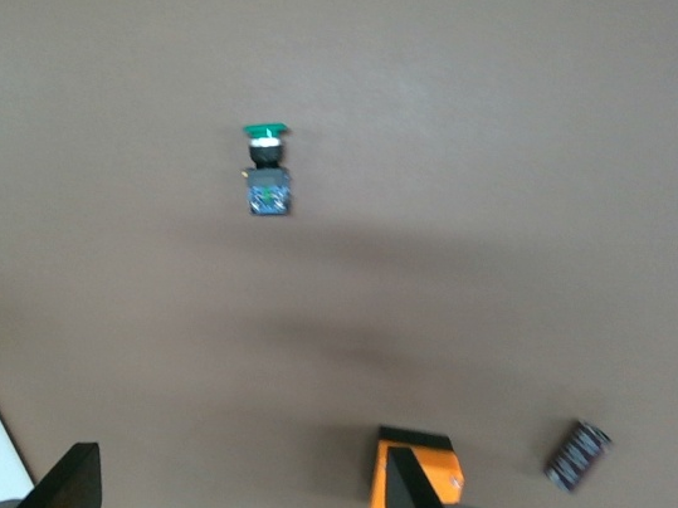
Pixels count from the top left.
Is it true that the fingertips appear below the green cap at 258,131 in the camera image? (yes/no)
yes
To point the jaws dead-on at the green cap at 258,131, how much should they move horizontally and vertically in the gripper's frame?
5 millimetres left; 157 millimetres up
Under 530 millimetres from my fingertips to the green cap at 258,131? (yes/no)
yes
